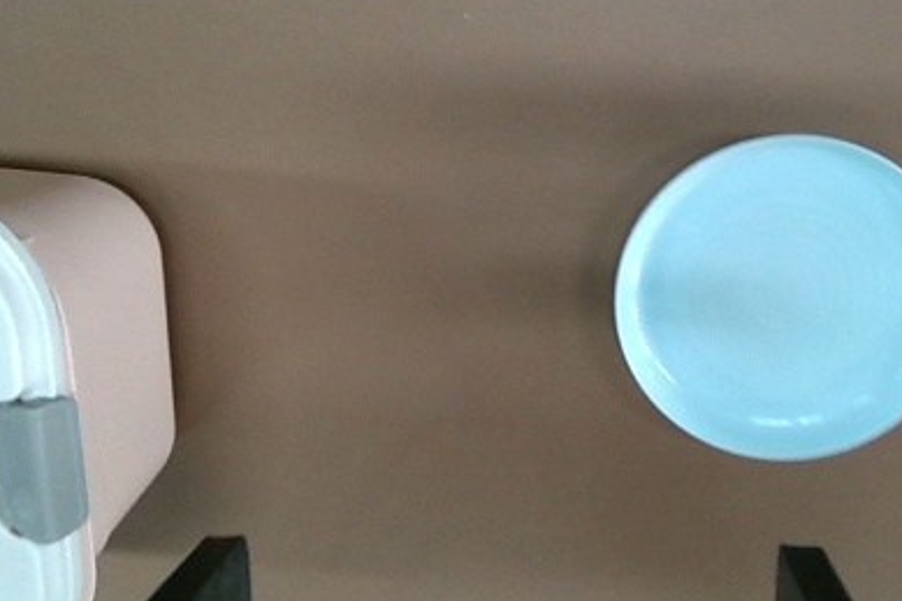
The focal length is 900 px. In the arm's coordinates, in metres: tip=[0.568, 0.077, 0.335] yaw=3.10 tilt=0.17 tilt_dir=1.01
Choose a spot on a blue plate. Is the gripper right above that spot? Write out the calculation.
Blue plate: at (791, 293)
Where the gripper would land: (606, 186)
Offset right in the picture: about 0.101 m
Offset up in the picture: about -0.058 m
Picture right, in the arm's axes = (cos(yaw), sin(yaw)) = (cos(3.10), sin(3.10)) = (-0.999, 0.042)
Picture up, in the arm's axes = (-sin(yaw), cos(yaw)) = (-0.042, -0.999)
Move = offset right * picture right + offset up * picture up = 0.101 * (-0.999, 0.042) + (-0.058) * (-0.042, -0.999) = (-0.098, 0.062) m
Target = tip + move = (0.568, 0.077) + (-0.098, 0.062) = (0.470, 0.139) m
Distance to move = sqrt((-0.098)^2 + 0.062^2) = 0.116 m
Lined up (within 0.02 m)? 0.116 >= 0.02, so no
